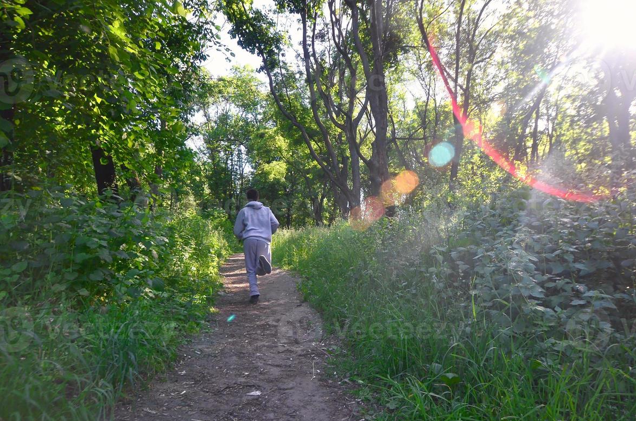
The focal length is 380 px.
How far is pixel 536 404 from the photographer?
7.72 feet

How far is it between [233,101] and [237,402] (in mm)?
32865

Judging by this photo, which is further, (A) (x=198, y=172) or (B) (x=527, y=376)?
(A) (x=198, y=172)

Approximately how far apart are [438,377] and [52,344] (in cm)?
282

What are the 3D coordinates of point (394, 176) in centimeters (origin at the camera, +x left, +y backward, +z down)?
(-667, -3239, -291)

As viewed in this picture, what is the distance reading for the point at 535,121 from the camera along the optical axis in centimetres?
2042

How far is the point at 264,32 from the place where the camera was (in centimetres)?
1494

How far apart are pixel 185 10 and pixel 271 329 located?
4.25m

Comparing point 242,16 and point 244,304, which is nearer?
point 244,304

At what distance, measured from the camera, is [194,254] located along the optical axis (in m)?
9.25

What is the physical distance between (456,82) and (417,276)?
11.5 m

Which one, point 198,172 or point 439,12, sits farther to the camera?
point 198,172

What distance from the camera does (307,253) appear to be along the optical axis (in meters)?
11.1

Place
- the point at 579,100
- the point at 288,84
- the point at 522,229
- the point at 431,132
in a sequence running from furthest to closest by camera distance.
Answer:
1. the point at 431,132
2. the point at 288,84
3. the point at 579,100
4. the point at 522,229

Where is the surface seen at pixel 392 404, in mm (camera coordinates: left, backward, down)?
(-584, -2871, 1523)

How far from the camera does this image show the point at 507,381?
2517 millimetres

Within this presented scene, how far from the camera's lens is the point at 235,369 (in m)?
3.93

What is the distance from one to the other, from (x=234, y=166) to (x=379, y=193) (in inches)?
1286

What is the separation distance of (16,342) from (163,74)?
693 centimetres

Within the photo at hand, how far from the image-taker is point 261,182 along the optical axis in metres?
39.8

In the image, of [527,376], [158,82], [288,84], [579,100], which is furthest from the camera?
[288,84]

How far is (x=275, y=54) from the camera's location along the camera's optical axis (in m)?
15.7

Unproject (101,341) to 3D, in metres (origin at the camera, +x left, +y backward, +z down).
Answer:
(1.74, -3.13, 1.06)
